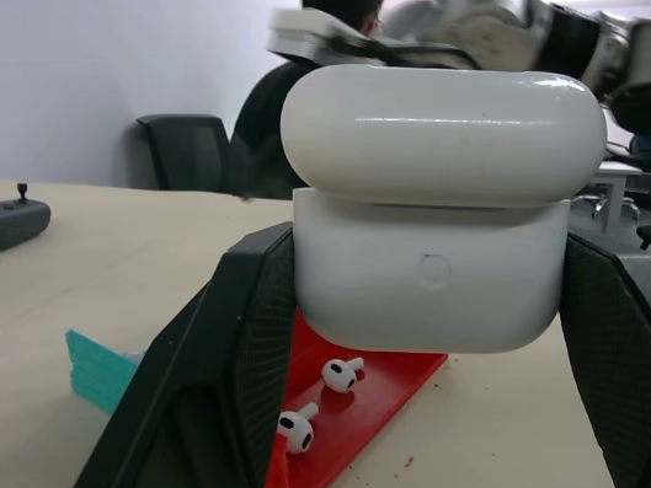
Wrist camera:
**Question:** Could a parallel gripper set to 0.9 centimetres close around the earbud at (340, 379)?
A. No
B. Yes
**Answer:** A

